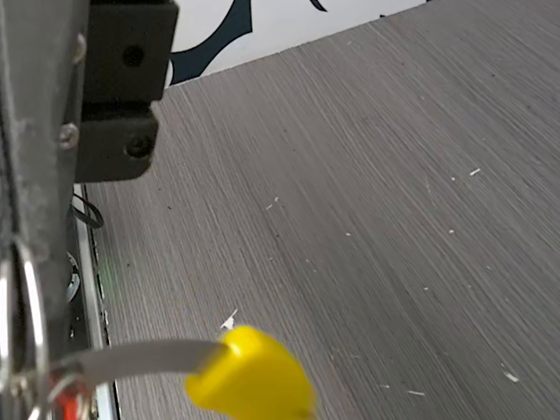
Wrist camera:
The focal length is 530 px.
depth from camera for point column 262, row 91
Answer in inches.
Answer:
25.0 in
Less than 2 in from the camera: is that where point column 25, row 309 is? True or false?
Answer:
false
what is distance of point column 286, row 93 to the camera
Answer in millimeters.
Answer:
630 mm
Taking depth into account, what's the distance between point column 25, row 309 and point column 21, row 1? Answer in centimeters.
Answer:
5.2 cm
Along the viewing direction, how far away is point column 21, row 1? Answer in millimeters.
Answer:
83 mm
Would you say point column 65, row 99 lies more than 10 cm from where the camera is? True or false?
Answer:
false
